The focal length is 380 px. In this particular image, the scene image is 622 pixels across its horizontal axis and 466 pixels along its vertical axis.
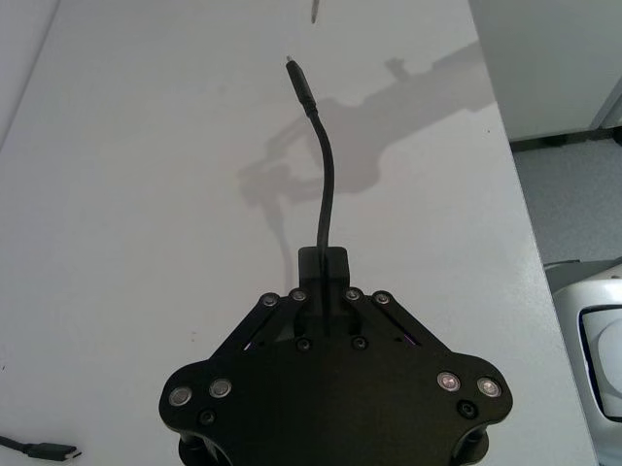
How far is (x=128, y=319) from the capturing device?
1.077ft

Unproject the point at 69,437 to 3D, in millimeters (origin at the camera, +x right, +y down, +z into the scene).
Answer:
(-182, 153, 286)

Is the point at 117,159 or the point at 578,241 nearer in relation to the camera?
the point at 117,159

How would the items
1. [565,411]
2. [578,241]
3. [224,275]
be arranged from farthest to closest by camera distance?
[578,241], [224,275], [565,411]

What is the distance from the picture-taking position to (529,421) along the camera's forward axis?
236mm

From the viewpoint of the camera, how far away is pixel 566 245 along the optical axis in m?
1.06

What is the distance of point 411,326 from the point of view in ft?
0.46

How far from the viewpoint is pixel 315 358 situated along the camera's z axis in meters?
0.11

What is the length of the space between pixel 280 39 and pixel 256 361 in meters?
0.44

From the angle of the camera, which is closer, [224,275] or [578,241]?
[224,275]

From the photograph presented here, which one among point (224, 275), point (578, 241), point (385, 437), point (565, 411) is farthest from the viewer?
point (578, 241)

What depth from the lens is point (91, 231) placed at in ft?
1.24

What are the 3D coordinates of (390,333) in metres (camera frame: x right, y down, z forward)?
(0.029, 0.035, 0.136)

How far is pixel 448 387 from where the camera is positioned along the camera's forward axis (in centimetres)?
10.4

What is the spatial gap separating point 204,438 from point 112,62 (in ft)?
1.80

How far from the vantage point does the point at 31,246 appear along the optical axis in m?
0.39

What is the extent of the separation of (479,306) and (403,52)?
0.28 metres

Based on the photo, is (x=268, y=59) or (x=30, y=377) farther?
(x=268, y=59)

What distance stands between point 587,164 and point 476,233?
1144 millimetres

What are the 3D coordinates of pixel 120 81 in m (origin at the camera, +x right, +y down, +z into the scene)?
(-0.239, -0.195, 0.480)

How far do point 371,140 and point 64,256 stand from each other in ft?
1.05

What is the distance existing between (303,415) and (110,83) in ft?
1.69

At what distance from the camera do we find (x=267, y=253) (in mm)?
326
